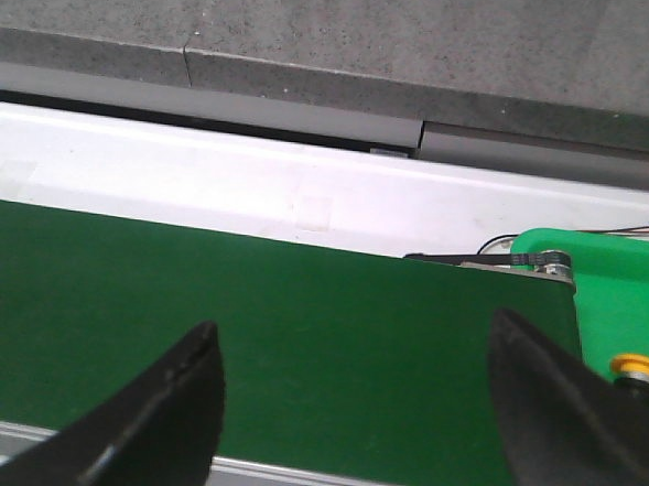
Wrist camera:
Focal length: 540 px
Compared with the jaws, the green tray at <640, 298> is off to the right.
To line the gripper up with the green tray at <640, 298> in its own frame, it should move 23.4 cm to the right and 15.5 cm down.
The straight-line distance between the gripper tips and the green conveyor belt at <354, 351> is 22.2 cm.
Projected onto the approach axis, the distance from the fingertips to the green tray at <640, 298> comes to 29.8 cm.
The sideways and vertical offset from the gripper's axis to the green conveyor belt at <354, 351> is 0.1 cm to the left and 12.7 cm down.
